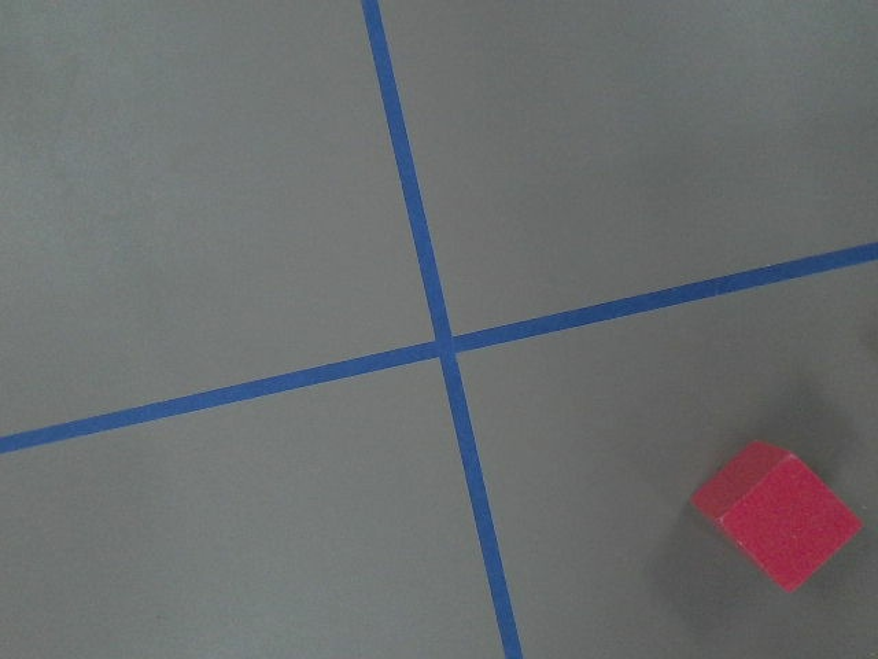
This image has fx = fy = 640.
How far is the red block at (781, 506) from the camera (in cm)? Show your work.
Physical size ≈ 5.0 cm
Opposite edges: (741, 547), (814, 474)
Size in the image = √((814 − 741)² + (547 − 474)²) = 103 px
Depth = focal length × physical size ÷ size in the image = 640 × 5.0 ÷ 103 = 31.1 cm
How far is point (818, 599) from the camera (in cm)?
35.4
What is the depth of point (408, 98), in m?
0.38
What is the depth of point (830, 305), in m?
0.36
